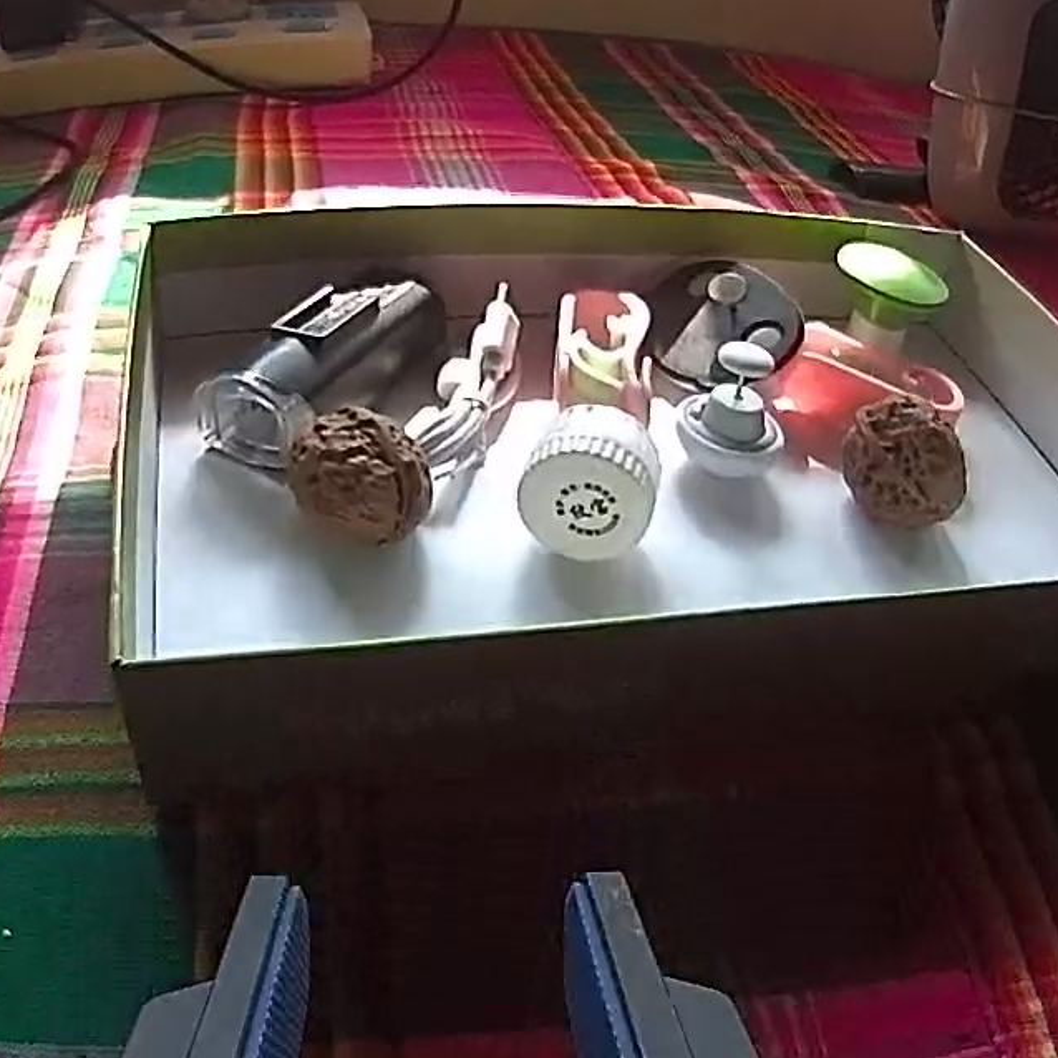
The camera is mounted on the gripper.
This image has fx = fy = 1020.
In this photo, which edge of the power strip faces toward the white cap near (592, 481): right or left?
right
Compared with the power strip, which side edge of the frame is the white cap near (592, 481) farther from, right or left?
left
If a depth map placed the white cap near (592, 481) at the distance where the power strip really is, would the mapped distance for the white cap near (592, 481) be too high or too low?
too high
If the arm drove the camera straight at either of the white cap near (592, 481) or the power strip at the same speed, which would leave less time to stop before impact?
the white cap
